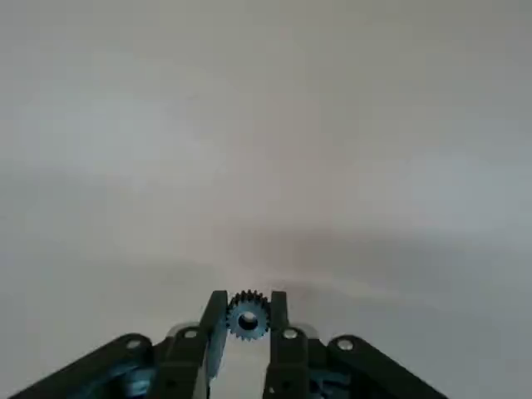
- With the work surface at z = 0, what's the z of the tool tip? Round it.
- Approximately 0.08 m
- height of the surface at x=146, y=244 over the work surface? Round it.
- Approximately 0.00 m
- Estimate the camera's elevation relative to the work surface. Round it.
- Approximately 0.24 m
